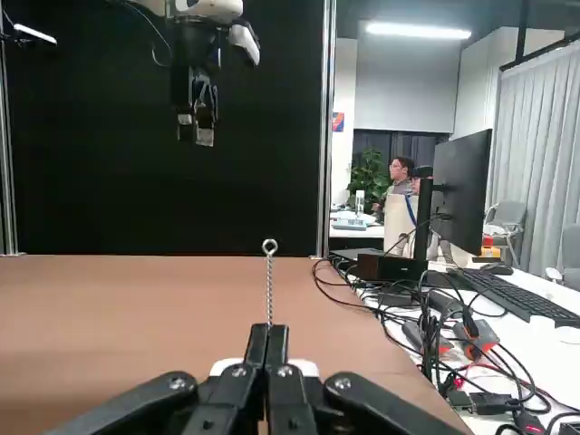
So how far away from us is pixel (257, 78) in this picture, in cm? Its depth is about 126.0 cm.
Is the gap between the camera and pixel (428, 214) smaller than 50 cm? no
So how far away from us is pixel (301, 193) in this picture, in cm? Depth: 133.9 cm.
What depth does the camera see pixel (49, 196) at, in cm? 126.9 cm, roughly.
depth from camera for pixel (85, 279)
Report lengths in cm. Close to 100.9 cm.
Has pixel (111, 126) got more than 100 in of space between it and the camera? no
